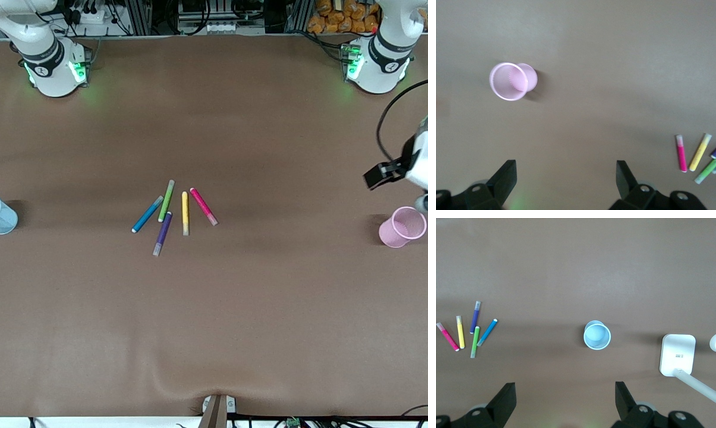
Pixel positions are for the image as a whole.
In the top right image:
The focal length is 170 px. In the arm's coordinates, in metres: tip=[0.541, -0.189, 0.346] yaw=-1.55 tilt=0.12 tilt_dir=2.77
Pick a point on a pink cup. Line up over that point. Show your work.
Pink cup: at (512, 81)
Going straight down, the gripper lands at: (579, 104)
Error right in the picture ~ -0.191 m
Error up in the picture ~ 0.071 m
Picture right, in the arm's axes = (cos(yaw), sin(yaw)) = (cos(-1.55), sin(-1.55)) = (0.021, -1.000)
Picture up, in the arm's axes = (-sin(yaw), cos(yaw)) = (1.000, 0.021)
Move = error right * picture right + error up * picture up = -0.191 * (0.021, -1.000) + 0.071 * (1.000, 0.021) = (0.067, 0.192) m
Goal = tip + move = (0.541, -0.189) + (0.067, 0.192) = (0.608, 0.003) m
Distance to move = sqrt(0.067**2 + 0.192**2) = 0.203 m
Lined up already (within 0.02 m)? 0.203 >= 0.02, so no
